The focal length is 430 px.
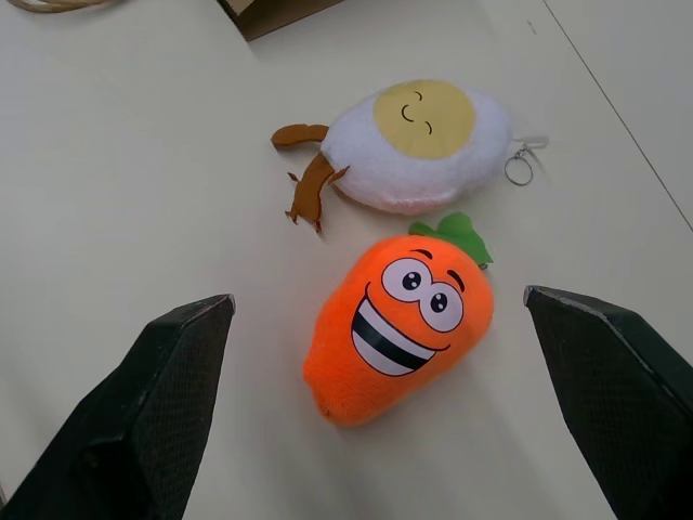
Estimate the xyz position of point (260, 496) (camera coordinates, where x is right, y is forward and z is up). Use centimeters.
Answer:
(-3.2, 17.1, -9.6)

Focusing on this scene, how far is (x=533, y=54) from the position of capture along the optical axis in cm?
27.6

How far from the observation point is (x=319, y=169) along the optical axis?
0.689 ft

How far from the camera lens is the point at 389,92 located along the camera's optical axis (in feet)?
0.67

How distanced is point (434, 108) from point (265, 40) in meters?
0.11

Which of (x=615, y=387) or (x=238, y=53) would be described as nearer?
(x=615, y=387)

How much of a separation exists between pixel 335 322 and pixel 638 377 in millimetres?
116

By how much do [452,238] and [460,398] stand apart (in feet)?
0.25

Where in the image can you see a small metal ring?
(520, 168)

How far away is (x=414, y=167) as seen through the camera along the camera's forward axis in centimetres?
19.6

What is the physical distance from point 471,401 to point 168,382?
16.2 centimetres

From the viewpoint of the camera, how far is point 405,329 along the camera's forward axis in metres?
0.16

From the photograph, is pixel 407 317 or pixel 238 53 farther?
pixel 238 53

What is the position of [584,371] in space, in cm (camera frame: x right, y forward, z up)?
(4.6, 7.9, -2.1)

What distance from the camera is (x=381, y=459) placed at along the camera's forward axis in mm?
183

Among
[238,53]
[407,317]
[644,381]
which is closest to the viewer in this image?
[644,381]

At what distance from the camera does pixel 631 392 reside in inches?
2.62

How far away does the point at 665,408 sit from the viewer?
60mm
